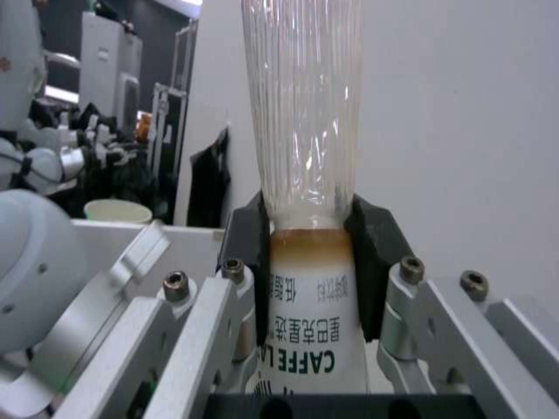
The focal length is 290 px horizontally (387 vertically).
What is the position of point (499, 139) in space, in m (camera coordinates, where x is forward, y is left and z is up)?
(0.414, -0.324, 0.079)

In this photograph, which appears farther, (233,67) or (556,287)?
(233,67)

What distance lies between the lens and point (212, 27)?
1.492 m

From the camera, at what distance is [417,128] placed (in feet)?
1.711

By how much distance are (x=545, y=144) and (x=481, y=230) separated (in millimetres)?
114

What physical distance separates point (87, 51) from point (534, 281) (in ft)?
9.985

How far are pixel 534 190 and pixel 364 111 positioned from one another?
0.327 m

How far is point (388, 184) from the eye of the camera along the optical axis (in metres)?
0.566

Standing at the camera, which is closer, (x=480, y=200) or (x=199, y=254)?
(x=480, y=200)

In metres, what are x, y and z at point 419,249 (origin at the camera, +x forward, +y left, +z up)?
(0.503, -0.249, -0.053)

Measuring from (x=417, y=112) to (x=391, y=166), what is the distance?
87 mm

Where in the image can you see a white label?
(309, 315)

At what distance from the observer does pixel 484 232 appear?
42.3 cm

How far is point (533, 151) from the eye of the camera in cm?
38.2

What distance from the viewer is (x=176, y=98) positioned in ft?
7.276

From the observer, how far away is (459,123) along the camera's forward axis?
0.461 metres

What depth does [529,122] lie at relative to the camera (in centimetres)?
38.7

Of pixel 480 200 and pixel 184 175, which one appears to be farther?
pixel 184 175
